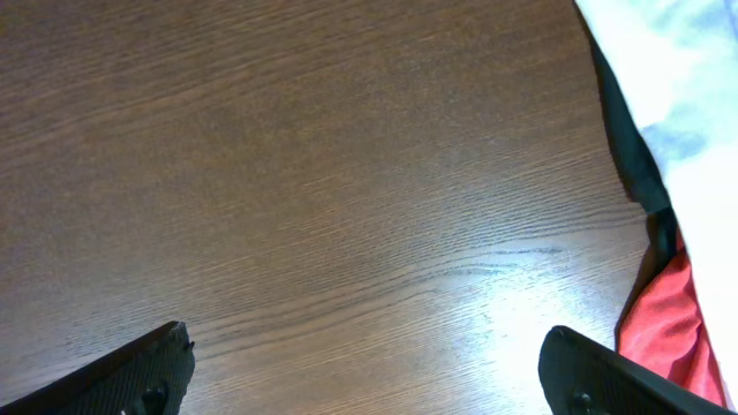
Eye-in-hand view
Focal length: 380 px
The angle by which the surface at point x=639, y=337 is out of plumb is 85°.
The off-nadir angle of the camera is 14°.
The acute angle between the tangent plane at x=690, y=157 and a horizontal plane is 25°.
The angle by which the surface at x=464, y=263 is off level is 0°.
